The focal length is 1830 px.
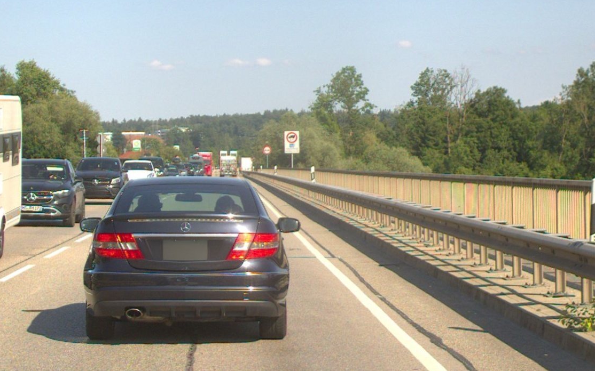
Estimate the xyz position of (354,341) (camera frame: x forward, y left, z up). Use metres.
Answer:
(14.61, -0.45, -1.24)

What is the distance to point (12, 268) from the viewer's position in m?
24.3

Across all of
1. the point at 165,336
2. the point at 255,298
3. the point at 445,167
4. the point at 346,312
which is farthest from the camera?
the point at 445,167

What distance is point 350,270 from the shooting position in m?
23.8

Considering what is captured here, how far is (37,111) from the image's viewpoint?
31570mm

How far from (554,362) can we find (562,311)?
253 centimetres

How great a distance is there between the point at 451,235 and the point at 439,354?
49.2 feet

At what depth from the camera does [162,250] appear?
13.8 metres

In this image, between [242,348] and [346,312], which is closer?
[242,348]

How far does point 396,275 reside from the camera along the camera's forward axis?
2276 centimetres

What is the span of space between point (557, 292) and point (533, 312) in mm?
694

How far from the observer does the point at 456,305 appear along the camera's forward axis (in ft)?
59.6

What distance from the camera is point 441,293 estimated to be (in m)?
19.7

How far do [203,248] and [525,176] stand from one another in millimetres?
14993

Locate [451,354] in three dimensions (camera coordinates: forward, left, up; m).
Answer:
(13.75, -1.16, -1.26)

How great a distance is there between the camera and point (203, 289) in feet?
46.5

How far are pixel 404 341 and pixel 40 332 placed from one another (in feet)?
10.4

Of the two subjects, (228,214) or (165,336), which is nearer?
(228,214)

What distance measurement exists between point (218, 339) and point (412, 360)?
6.96 ft

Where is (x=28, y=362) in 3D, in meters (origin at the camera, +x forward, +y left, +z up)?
(13.20, 1.95, -1.28)

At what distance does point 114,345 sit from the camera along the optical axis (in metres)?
14.5

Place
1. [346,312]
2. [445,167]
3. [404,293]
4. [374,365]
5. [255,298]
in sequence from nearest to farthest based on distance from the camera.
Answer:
1. [374,365]
2. [255,298]
3. [346,312]
4. [404,293]
5. [445,167]

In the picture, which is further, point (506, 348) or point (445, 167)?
point (445, 167)
